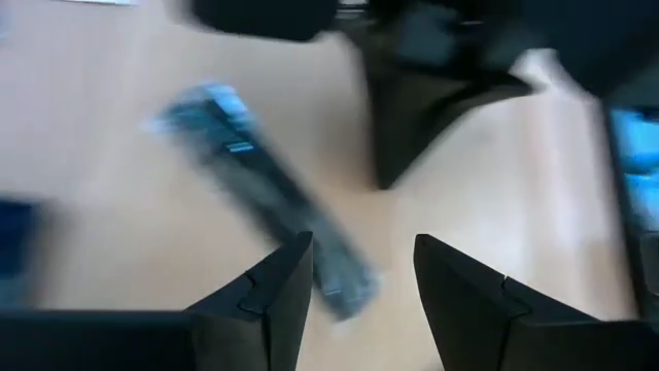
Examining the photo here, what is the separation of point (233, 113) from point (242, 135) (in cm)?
1.1

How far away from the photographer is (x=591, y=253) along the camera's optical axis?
226 mm

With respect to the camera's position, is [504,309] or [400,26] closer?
[504,309]

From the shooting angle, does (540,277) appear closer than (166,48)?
No

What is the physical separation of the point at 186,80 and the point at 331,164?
78mm

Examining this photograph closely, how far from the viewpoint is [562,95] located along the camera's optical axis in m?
0.257

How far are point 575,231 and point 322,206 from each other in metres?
0.182

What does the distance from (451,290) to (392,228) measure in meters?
0.094

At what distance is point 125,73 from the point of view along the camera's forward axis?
5.63 inches

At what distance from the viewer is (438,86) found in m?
0.122

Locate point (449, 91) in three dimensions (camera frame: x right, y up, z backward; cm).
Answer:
(4.4, 3.7, -12.5)

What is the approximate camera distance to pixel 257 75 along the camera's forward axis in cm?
16.6

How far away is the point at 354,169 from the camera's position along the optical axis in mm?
173

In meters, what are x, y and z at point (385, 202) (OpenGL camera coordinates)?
(0.028, -0.007, -0.175)

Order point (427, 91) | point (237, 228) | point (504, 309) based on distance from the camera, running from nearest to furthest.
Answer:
point (504, 309), point (427, 91), point (237, 228)

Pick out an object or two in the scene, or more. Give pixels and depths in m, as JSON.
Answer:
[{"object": "slim flat grey sachet", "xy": [270, 202], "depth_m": 0.153}]

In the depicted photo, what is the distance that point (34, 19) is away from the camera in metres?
0.135

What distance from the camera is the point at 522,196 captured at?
0.214 meters
